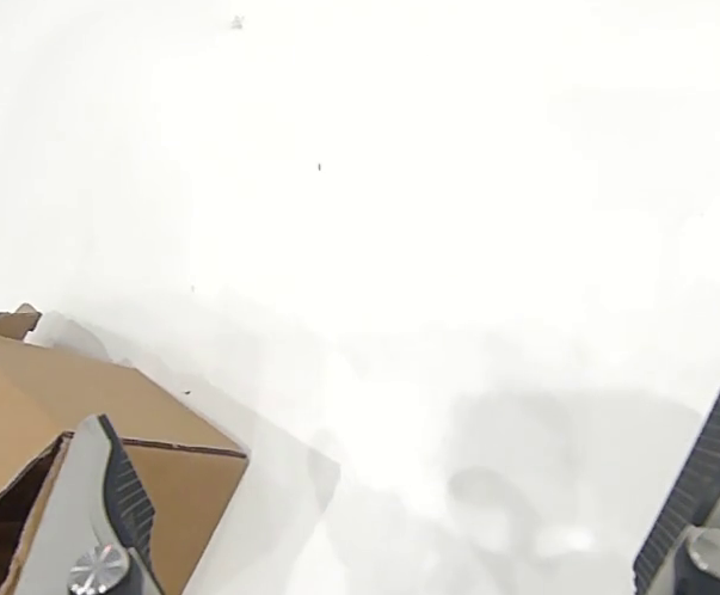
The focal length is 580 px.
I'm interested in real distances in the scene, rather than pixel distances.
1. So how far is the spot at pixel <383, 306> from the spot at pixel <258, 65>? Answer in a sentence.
In the real scene, the spot at pixel <383, 306> and the spot at pixel <258, 65> are separated by 14.9 cm, point to point.
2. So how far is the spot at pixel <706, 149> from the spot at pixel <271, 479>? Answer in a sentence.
In the real scene, the spot at pixel <706, 149> and the spot at pixel <271, 479> are separated by 18.6 cm, point to point.
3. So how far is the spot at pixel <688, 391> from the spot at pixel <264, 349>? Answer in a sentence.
In the real scene, the spot at pixel <688, 391> and the spot at pixel <264, 349> are separated by 15.2 cm, point to point.
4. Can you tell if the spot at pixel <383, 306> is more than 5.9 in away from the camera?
yes
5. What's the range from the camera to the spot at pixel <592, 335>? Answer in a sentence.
The depth of the spot at pixel <592, 335> is 18.2 cm.
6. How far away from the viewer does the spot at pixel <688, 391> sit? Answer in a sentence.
The distance between the lens and the spot at pixel <688, 391> is 16.4 cm.
